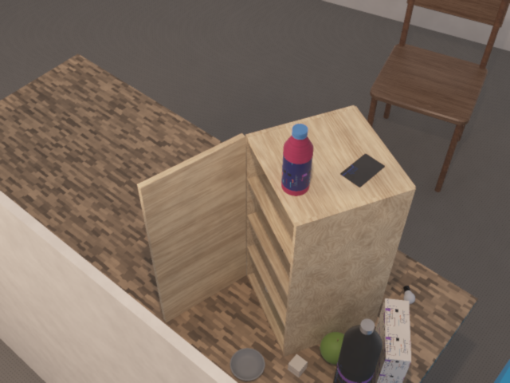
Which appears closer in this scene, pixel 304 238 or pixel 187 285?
pixel 304 238

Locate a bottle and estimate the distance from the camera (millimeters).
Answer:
(297, 162), 1226 millimeters

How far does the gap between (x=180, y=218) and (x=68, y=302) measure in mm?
302

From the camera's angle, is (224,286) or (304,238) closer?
(304,238)

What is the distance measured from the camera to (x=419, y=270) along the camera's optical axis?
184.5 cm

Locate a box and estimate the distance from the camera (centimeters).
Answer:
(394, 342), 146.7 centimeters

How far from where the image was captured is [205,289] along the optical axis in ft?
5.70

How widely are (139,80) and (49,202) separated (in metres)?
1.69

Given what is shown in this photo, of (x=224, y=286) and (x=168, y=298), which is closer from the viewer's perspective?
(x=168, y=298)

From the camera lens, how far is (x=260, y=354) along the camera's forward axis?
1.65m

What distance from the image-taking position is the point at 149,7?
13.194 feet

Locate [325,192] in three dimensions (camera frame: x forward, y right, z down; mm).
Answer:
(1307, 143, 2)

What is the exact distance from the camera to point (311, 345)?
1.68 meters

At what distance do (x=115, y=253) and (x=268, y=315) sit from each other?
1.608 ft

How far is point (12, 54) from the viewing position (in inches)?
145.67

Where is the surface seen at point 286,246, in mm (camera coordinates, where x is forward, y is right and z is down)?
(1386, 68, 118)

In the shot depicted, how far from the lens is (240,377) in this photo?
63.38 inches

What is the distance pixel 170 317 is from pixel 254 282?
25.4 centimetres

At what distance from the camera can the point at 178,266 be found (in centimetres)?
158.3
